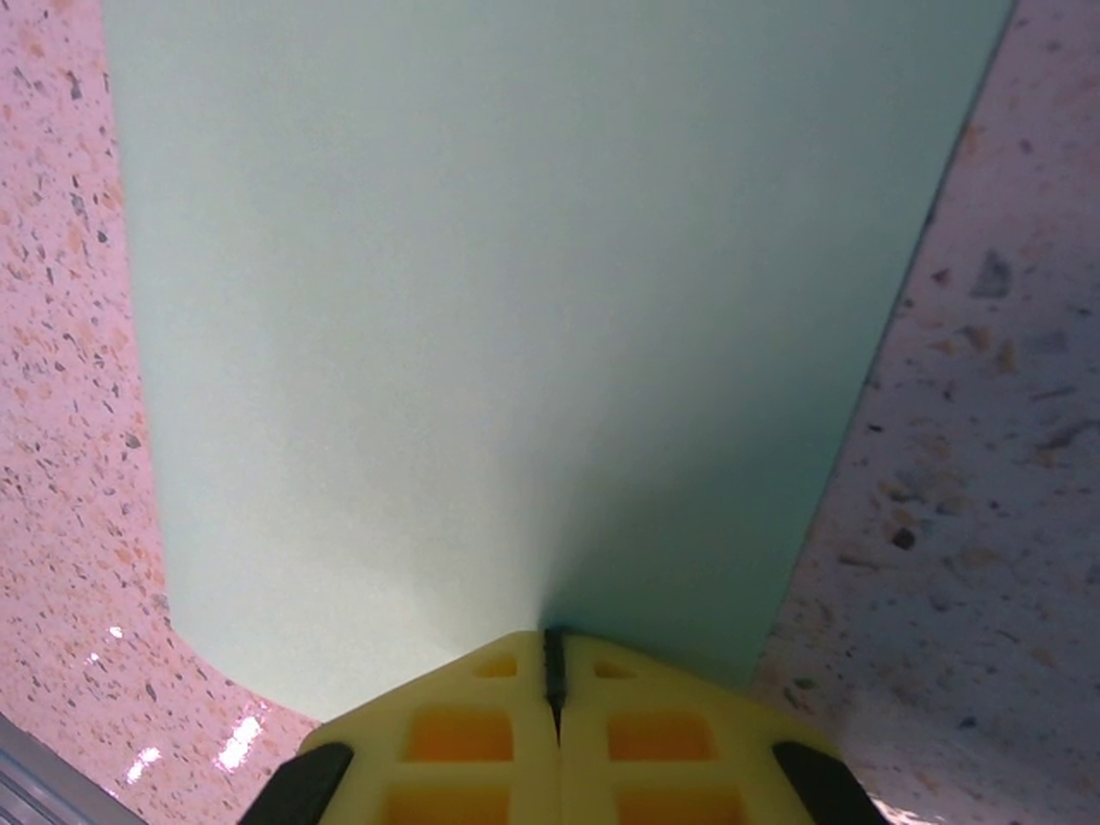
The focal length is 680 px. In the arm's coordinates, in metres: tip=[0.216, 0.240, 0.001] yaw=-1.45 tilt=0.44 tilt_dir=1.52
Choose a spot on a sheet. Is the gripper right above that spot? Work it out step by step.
Sheet: at (550, 310)
Going straight down, the gripper lands at: (562, 669)
Error right in the image ~ -0.001 m
Error up in the image ~ 0.050 m
Image right, in the arm's axes = (cos(yaw), sin(yaw)) = (cos(-1.45), sin(-1.45)) = (0.121, -0.993)
Image up, in the arm's axes = (-sin(yaw), cos(yaw)) = (0.993, 0.121)
Move = error right * image right + error up * image up = -0.001 * (0.121, -0.993) + 0.050 * (0.993, 0.121) = (0.050, 0.007) m
Target = tip + move = (0.216, 0.240) + (0.050, 0.007) = (0.266, 0.247) m
Distance to move = sqrt(0.050**2 + 0.007**2) = 0.050 m
Lined up (within 0.02 m)? 0.050 >= 0.02, so no
